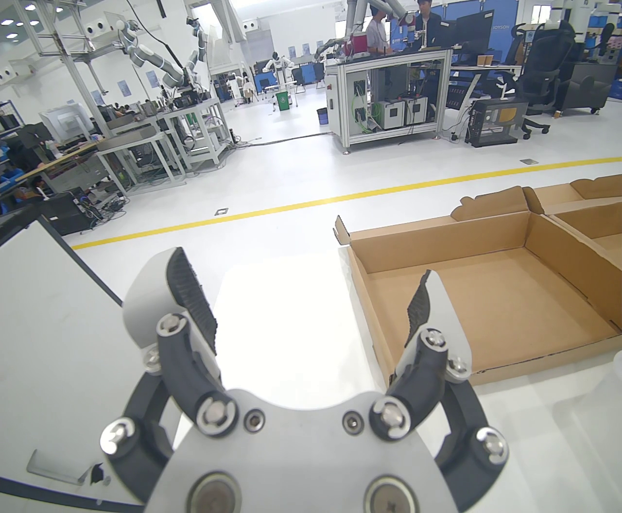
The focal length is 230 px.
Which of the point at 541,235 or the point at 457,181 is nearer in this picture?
the point at 541,235

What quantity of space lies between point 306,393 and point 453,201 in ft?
6.355

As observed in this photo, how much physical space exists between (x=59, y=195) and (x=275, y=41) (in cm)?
571.3

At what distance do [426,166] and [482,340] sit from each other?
2.383 metres

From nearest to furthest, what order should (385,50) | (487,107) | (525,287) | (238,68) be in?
(525,287)
(487,107)
(385,50)
(238,68)

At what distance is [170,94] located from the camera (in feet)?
10.416

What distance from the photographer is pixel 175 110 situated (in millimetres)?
2927

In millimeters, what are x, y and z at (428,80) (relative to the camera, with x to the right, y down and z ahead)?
(1517, -2170, 2669)

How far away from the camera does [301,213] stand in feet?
6.479

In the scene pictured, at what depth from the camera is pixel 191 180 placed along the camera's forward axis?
3133mm

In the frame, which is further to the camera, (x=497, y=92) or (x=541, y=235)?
(x=497, y=92)

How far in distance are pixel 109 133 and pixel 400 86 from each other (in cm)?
393.7

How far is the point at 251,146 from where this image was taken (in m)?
3.838

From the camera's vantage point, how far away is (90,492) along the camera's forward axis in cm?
29.4

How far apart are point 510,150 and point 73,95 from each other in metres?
6.138

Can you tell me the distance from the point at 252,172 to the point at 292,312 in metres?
2.894

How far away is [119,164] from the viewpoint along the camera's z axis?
3263mm

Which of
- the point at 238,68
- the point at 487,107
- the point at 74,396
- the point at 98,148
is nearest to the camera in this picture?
the point at 74,396

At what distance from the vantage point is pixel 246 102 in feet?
19.968

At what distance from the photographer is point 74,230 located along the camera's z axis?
2.569 m

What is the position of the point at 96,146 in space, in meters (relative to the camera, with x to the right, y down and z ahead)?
(-2.733, -1.499, 2.887)

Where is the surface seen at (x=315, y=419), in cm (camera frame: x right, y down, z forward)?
(0.3, 4.3, 6.1)
